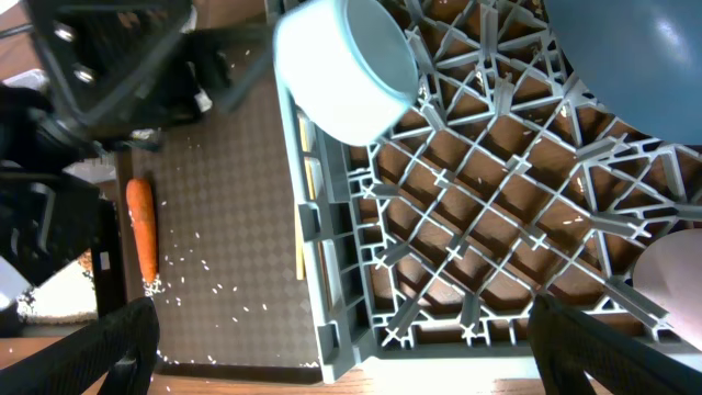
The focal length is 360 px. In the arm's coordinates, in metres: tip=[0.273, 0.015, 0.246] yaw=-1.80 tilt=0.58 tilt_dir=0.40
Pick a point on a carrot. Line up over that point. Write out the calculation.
Carrot: pixel (139, 199)
Spot straight below the gripper: (446, 243)
Gap right in the picture: about -0.373 m
Gap up in the picture: about 0.041 m
Picture right, in the arm's axes = (cos(yaw), sin(yaw)) = (cos(-1.80), sin(-1.80)) = (-0.227, -0.974)
Picture up, in the arm's axes = (-sin(yaw), cos(yaw)) = (0.974, -0.227)
Move = gap right * picture right + gap up * picture up = -0.373 * (-0.227, -0.974) + 0.041 * (0.974, -0.227) = (0.125, 0.354) m
Goal = tip + move = (0.273, 0.015) + (0.125, 0.354) = (0.398, 0.369) m
Length of the move = sqrt(0.125^2 + 0.354^2) = 0.375 m
Lined up before the move (within 0.02 m)? 0.375 >= 0.02, so no
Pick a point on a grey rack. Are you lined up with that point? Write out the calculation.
Grey rack: pixel (364, 330)
Spot straight below the gripper: (446, 243)
Gap right in the picture: about -0.074 m
Gap up in the picture: about -0.084 m
Picture right, in the arm's axes = (cos(yaw), sin(yaw)) = (cos(-1.80), sin(-1.80)) = (-0.227, -0.974)
Picture up, in the arm's axes = (-sin(yaw), cos(yaw)) = (0.974, -0.227)
Move = gap right * picture right + gap up * picture up = -0.074 * (-0.227, -0.974) + (-0.084) * (0.974, -0.227) = (-0.065, 0.091) m
Goal = tip + move = (0.273, 0.015) + (-0.065, 0.091) = (0.208, 0.106) m
Length of the move = sqrt((-0.065)^2 + 0.091^2) = 0.112 m
Lined up (within 0.02 m)? 0.112 >= 0.02, so no
